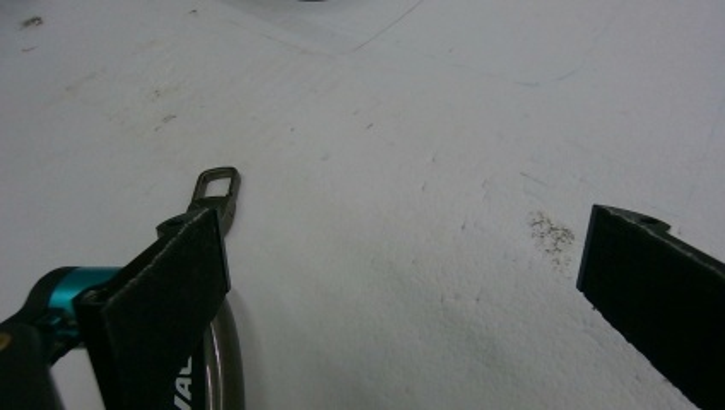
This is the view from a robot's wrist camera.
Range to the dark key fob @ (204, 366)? About 11.4 cm
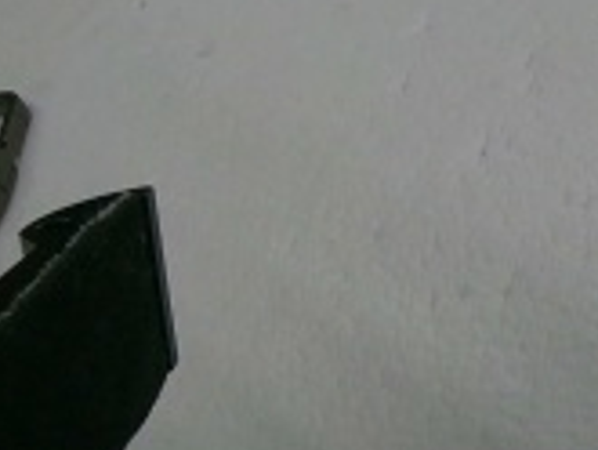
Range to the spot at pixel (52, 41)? About 22.3 cm
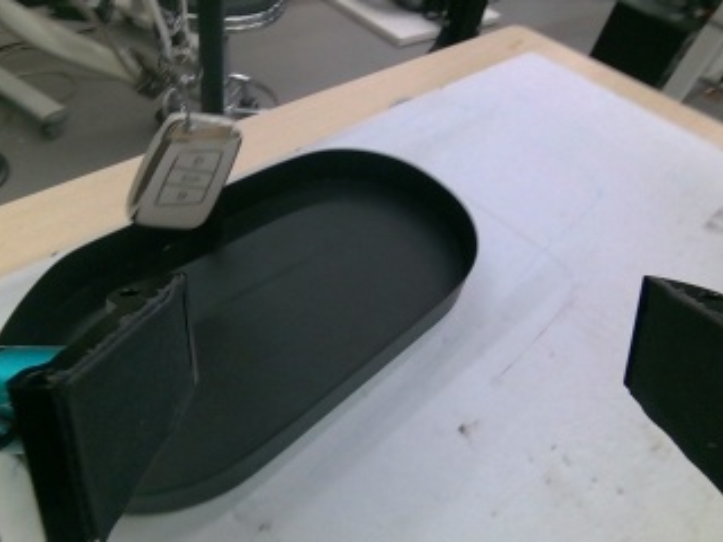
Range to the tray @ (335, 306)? About 30.8 cm
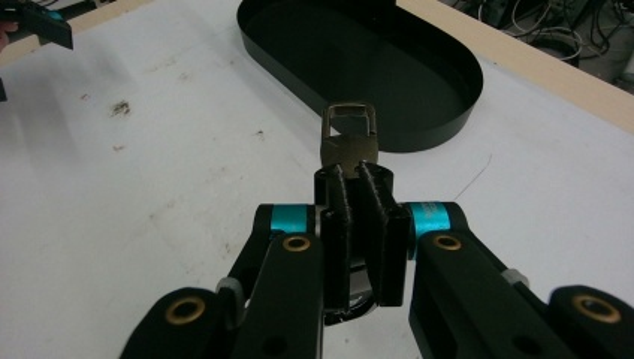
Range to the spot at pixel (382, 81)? About 33.6 cm
